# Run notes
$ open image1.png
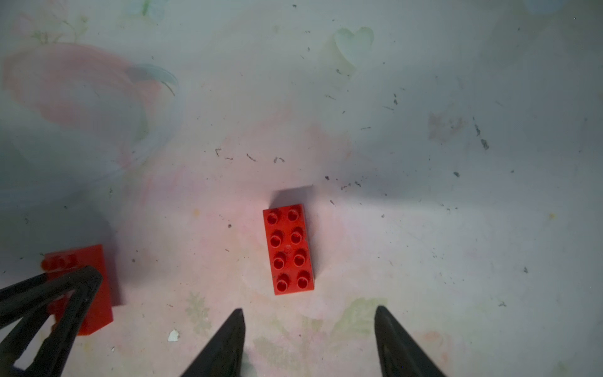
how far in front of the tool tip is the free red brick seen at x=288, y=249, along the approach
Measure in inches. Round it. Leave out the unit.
3

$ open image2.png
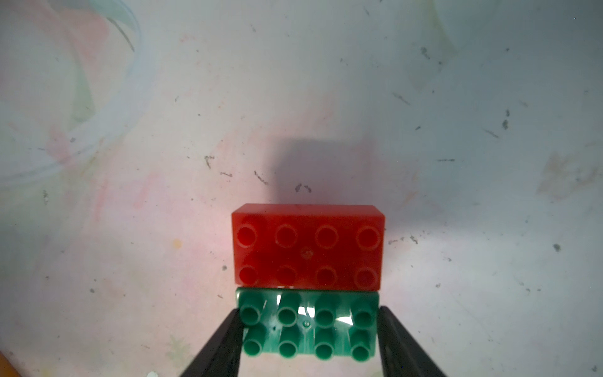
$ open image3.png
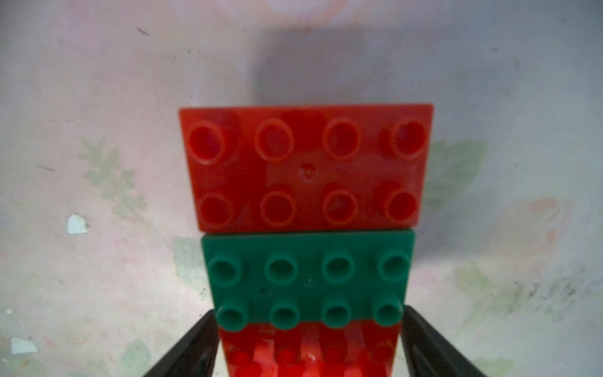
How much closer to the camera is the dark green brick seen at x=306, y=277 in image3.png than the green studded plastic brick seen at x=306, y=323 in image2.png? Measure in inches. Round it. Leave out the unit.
1

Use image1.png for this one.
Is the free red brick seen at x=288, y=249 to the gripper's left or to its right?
left

